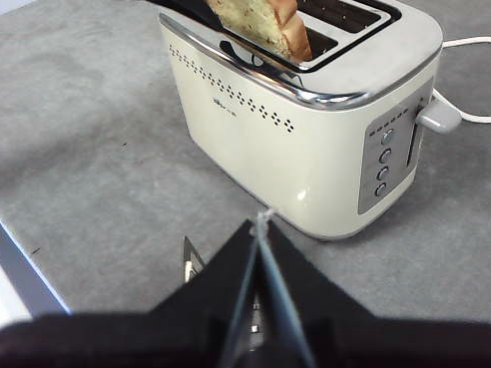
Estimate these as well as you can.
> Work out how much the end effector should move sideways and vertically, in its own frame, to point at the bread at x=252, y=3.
Left: 0.8 centimetres / up: 4.8 centimetres.
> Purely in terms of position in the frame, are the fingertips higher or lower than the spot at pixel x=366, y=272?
Higher.
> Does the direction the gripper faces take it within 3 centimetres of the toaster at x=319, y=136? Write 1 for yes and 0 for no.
0
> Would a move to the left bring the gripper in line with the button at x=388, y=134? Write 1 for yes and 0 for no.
0
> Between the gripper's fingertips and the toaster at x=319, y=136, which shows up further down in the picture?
The gripper's fingertips.
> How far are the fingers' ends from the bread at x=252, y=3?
23.3 centimetres.
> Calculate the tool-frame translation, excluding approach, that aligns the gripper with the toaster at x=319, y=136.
Right: 4.0 centimetres / down: 4.0 centimetres.
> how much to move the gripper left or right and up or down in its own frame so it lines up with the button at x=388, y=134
Right: 9.6 centimetres / down: 4.7 centimetres.
